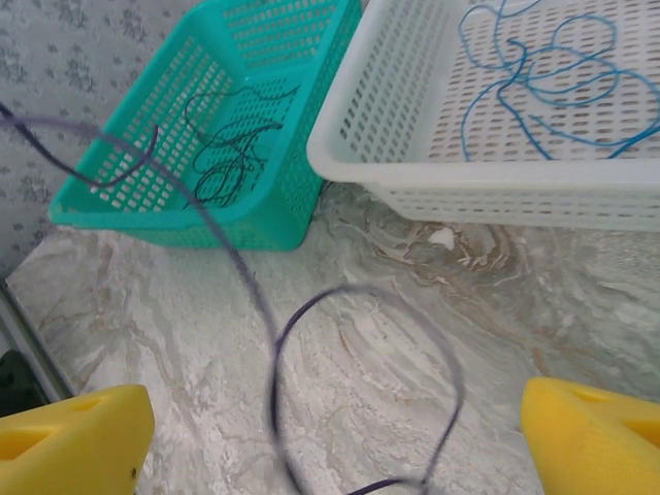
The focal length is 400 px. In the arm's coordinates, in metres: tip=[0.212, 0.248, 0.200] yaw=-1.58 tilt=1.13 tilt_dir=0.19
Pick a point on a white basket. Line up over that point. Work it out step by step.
White basket: at (406, 83)
Where the gripper would land: (462, 487)
Error right in the image ≈ 0.023 m (measured in the arm's xy plane; from this camera angle, the point appears left of the landing spot)
Error up in the image ≈ 0.308 m
Image right, in the arm's axes = (cos(yaw), sin(yaw)) = (cos(-1.58), sin(-1.58)) = (-0.009, -1.000)
Image up, in the arm's axes = (-sin(yaw), cos(yaw)) = (1.000, -0.009)
Move = error right · image right + error up · image up = 0.023 · (-0.009, -1.000) + 0.308 · (1.000, -0.009) = (0.308, -0.026) m
Target = tip + move = (0.212, 0.248) + (0.308, -0.026) = (0.520, 0.222) m
Length of the move = √(0.308² + (-0.026)²) = 0.309 m
Lined up before moving (within 0.02 m)? 0.309 ≥ 0.02, so no
